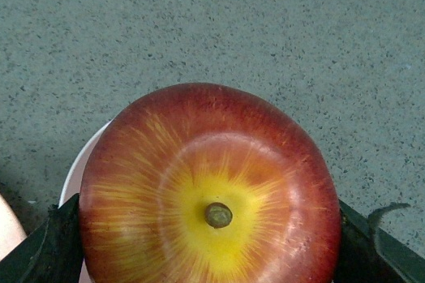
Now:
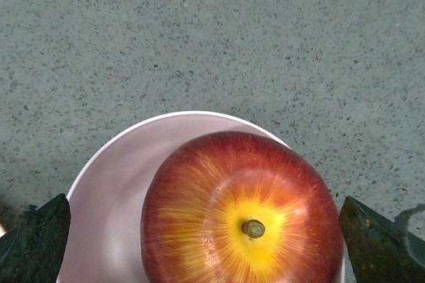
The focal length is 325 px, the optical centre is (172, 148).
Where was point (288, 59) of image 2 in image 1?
[273, 56]
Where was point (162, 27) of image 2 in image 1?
[157, 19]
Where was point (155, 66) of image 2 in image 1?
[149, 56]
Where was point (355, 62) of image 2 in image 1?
[333, 62]
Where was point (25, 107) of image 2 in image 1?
[22, 88]
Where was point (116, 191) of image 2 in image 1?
hidden
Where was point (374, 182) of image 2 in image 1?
[345, 171]
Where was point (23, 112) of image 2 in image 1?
[20, 93]
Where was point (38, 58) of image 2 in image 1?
[35, 41]
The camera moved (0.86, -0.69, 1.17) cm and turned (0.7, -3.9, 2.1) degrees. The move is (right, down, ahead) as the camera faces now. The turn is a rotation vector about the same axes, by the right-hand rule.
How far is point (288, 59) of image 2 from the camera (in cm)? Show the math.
Same point in image 1: (273, 56)
Lens distortion: small
Without the rotation = (273, 56) rotated by (-0.7, 3.9, -2.1) degrees = (294, 54)
Shift in x = 294 - 288 = 6 px, too small to triangulate
Depth by eye ~ 22.9 cm
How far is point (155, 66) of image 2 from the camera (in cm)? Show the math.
Same point in image 1: (149, 56)
Lens distortion: small
Without the rotation = (149, 56) rotated by (-0.7, 3.9, -2.1) degrees = (168, 61)
Shift in x = 168 - 155 = 13 px
Pixels from centre = 168 - 172 = -4 px
Depth = (focal length * move right - pixels from centre * move ahead) / shift = (325 * 0.86 - (-4) * 1.17) / 13 = (279.5 - (-4.68)) / 13 = 284.18 / 13 = 21.9 cm
